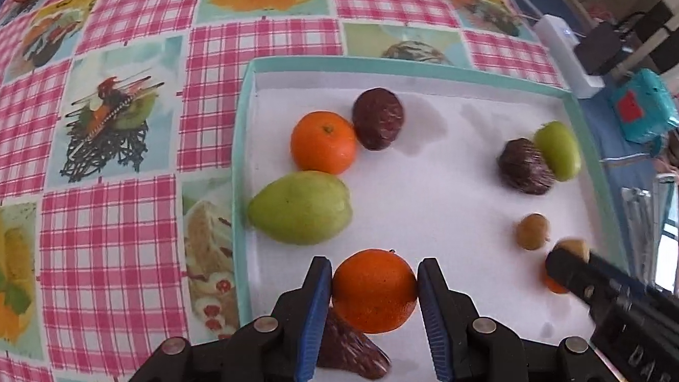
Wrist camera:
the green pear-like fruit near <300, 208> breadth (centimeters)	4
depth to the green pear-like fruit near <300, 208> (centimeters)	14
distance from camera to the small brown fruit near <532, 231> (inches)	8
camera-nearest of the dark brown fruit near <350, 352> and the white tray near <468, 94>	dark brown fruit
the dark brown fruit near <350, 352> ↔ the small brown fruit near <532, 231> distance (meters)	0.14
